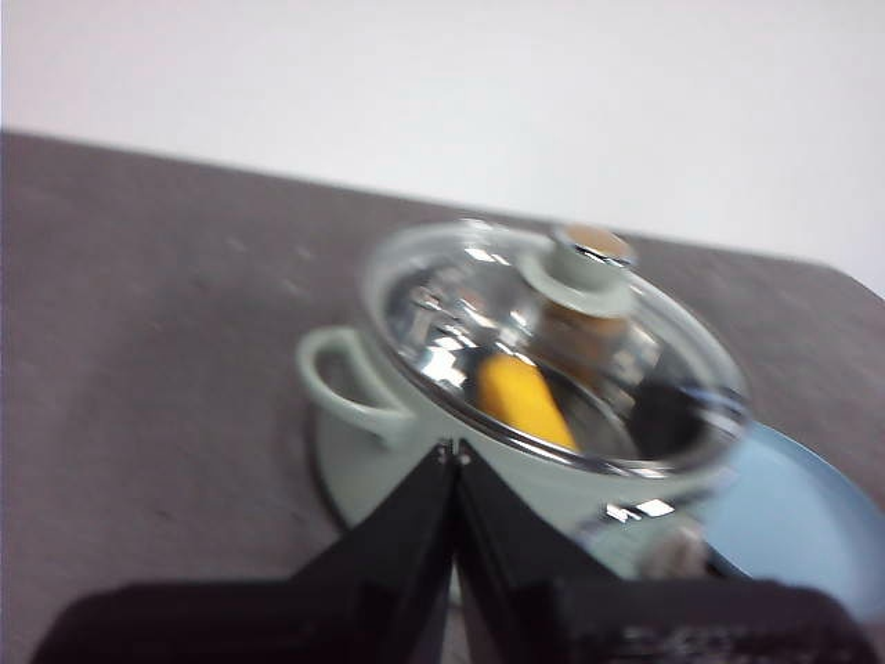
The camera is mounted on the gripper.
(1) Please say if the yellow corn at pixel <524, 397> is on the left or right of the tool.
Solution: right
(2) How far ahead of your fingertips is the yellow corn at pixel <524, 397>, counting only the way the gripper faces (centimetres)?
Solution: approx. 24.0 cm
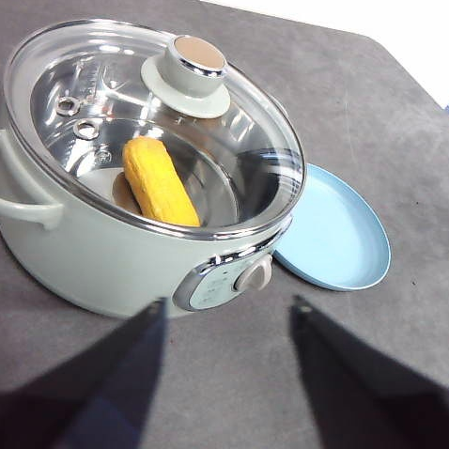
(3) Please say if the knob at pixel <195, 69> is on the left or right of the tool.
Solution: left
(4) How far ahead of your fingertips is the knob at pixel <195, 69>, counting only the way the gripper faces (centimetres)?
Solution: approx. 19.4 cm
